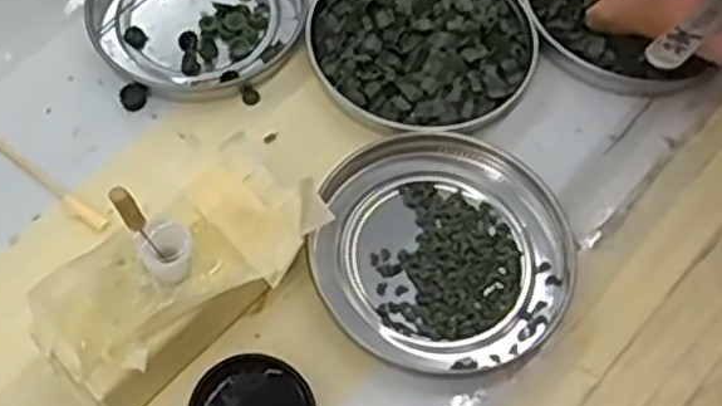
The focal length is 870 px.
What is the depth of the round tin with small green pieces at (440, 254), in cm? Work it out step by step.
Opposite edges: (306, 249), (575, 249)
Real size ≈ 8.3 cm
Size in the image = 575 - 306 = 269 px
Distance from the camera = focal length * real size / size in the image = 870 * 8.3 / 269 = 26.8 cm
